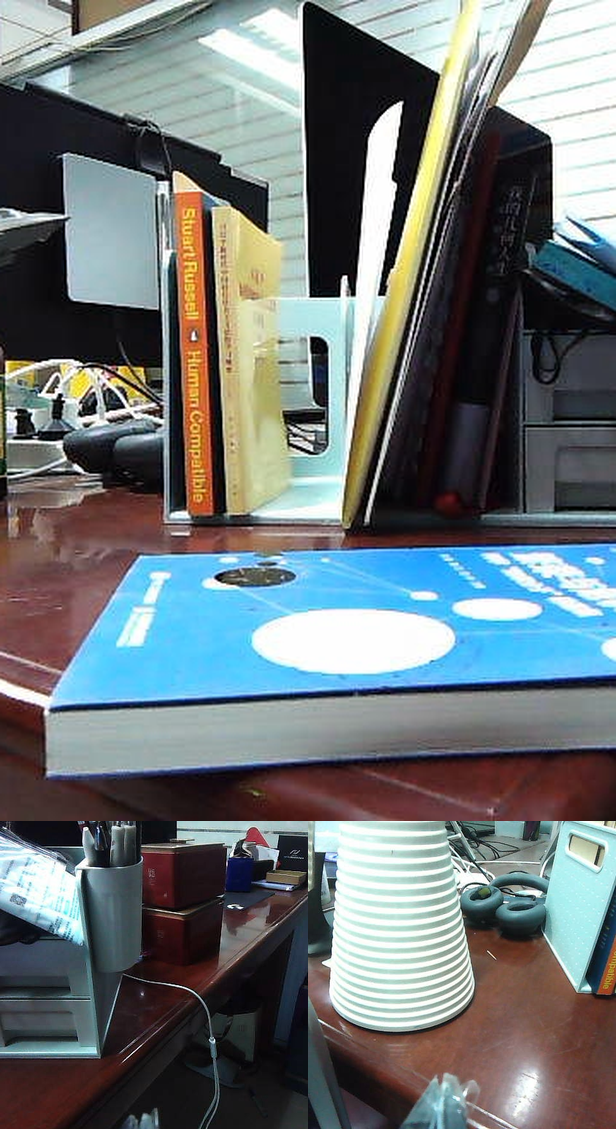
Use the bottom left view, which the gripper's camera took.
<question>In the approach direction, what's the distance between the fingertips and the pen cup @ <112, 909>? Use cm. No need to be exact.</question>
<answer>about 22 cm</answer>
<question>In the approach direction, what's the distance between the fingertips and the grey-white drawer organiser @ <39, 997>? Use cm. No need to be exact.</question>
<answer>about 21 cm</answer>
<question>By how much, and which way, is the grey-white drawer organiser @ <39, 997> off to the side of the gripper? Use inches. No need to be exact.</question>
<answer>left: 5 in</answer>
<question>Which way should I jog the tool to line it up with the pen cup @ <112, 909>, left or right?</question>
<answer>left</answer>
